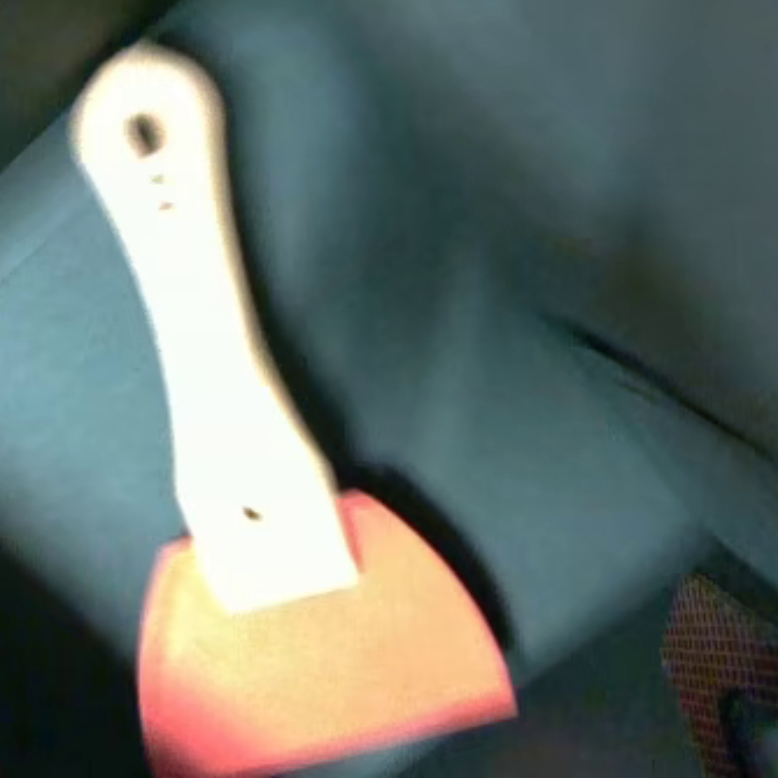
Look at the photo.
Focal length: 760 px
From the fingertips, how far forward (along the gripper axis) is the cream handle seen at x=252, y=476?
8.2 centimeters
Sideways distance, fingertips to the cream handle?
Left 1.2 centimeters
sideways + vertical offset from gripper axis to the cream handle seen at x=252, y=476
Left 1.2 centimeters / down 3.1 centimeters
